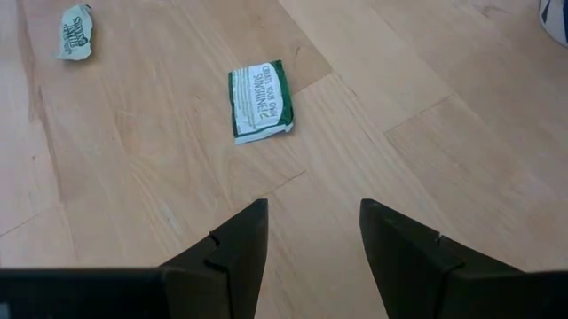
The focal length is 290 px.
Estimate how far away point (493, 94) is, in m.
0.152
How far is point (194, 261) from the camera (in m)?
0.060
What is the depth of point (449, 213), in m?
0.137
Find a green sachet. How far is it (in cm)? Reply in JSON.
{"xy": [259, 102], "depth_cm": 17.3}
